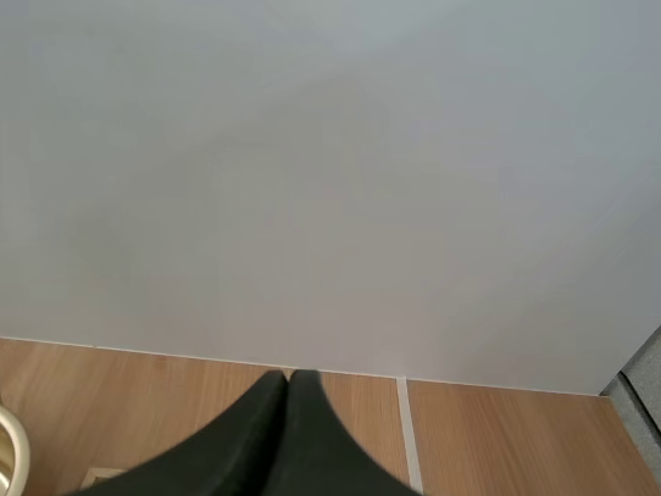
The real-world distance between the spot at (361,362) and the spot at (537,385) is approximately 0.220 meters.
The distance from the camera to the spot at (305,100) comes out to 0.346 meters.
Out of the spot at (67,406) and the spot at (393,105), the one further from the camera is the spot at (67,406).
The distance of the spot at (67,406) from the spot at (68,356) is about 0.066 meters.
The segment joining the spot at (393,105) and the spot at (334,399) has a length of 0.324 meters.
